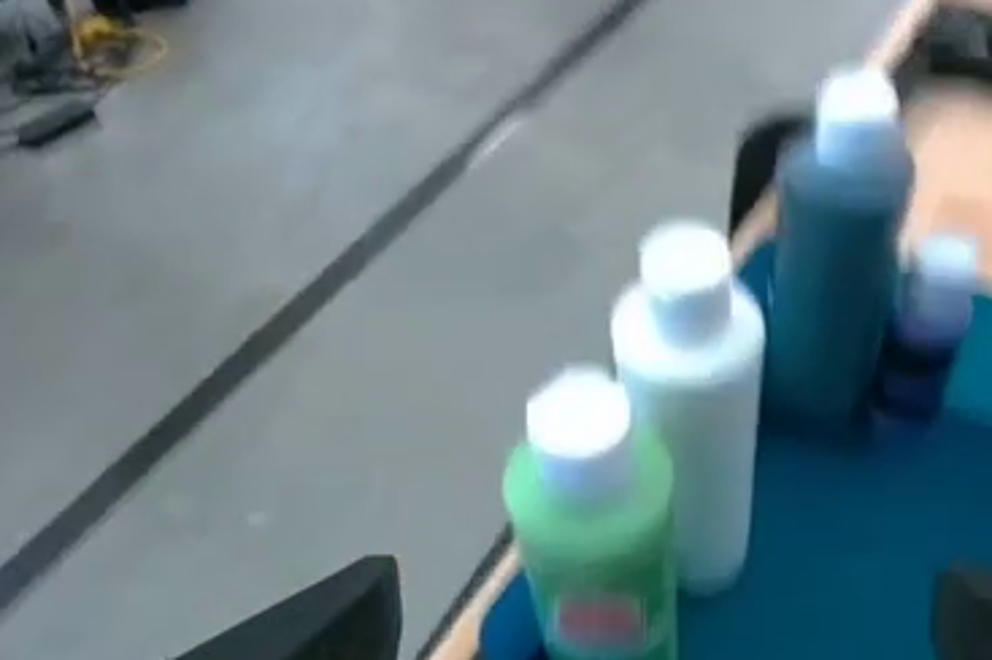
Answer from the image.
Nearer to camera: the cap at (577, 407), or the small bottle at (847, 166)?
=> cap
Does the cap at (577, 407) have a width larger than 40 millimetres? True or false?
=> False.
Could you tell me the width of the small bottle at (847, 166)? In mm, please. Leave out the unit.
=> 46
